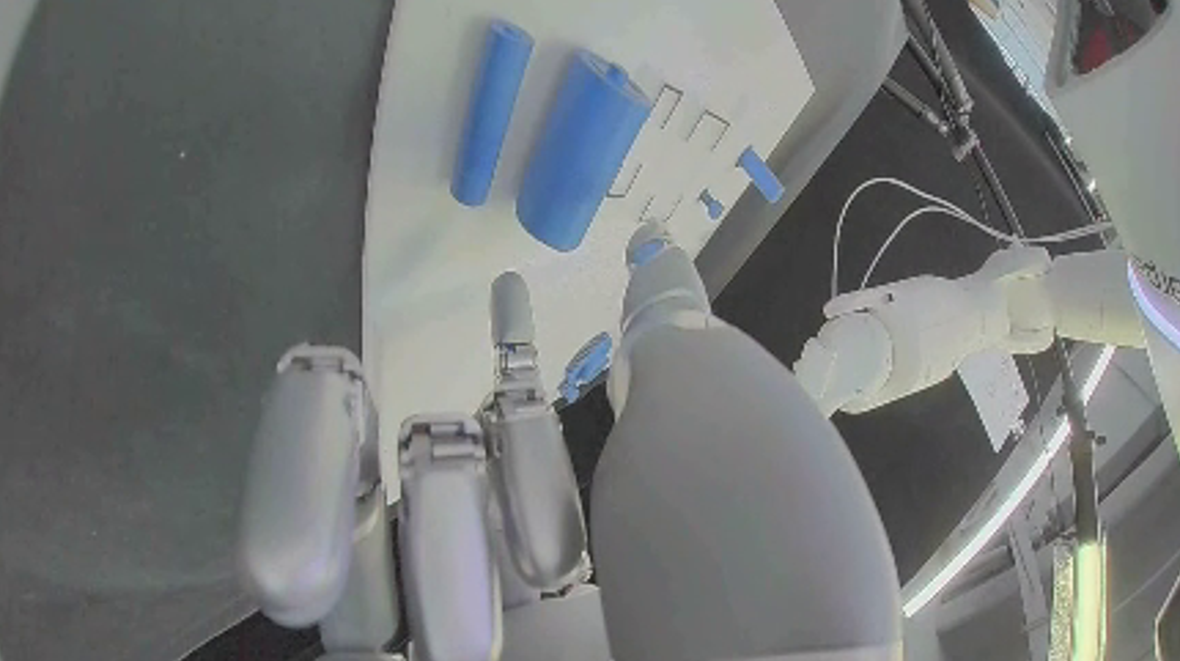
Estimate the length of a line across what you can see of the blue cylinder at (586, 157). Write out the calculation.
Actual size: about 2.9 cm
Edge pixels: (543, 135), (616, 172)
Size in the image = sqrt((616 - 543)^2 + (172 - 135)^2) = 82 px
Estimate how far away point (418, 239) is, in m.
0.13
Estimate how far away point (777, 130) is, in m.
0.31
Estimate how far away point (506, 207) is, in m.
0.15
